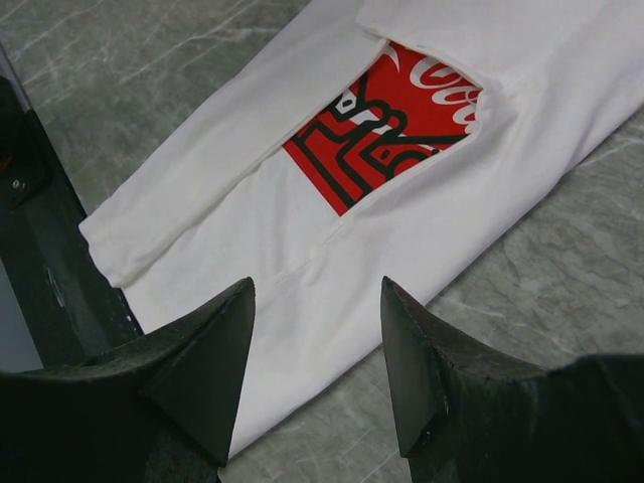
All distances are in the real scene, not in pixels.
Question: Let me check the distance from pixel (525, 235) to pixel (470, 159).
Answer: 7.0 centimeters

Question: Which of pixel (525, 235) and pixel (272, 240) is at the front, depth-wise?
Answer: Pixel (525, 235)

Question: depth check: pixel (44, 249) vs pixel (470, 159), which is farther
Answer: Pixel (44, 249)

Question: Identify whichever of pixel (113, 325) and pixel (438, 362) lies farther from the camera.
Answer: Pixel (113, 325)

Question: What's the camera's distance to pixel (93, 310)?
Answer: 40.5 centimeters

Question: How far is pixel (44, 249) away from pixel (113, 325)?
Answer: 13.9 centimeters

